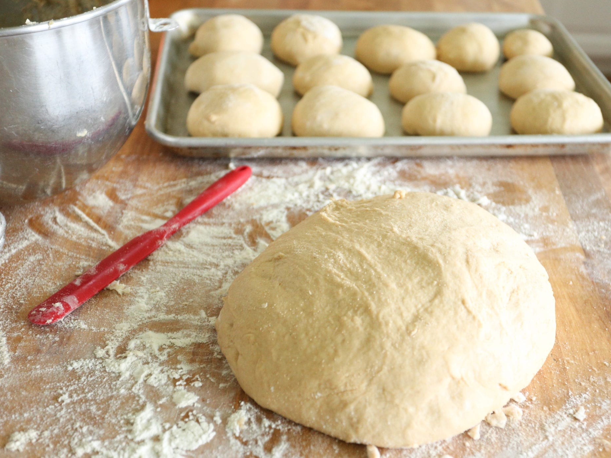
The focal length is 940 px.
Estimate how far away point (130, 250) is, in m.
0.782
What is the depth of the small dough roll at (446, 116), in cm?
91.5
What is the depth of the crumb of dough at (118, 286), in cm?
77.2
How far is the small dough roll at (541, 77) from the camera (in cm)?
98.5
